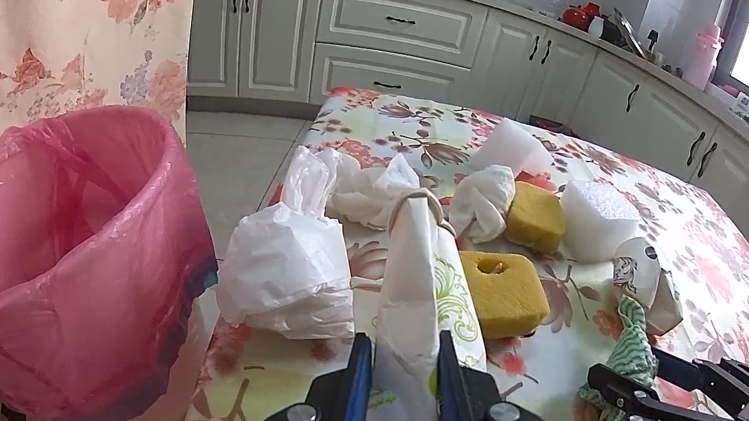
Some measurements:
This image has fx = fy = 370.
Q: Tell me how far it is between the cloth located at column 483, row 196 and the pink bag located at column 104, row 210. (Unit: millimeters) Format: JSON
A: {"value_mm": 362}
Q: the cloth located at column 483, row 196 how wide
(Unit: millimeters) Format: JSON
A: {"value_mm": 47}
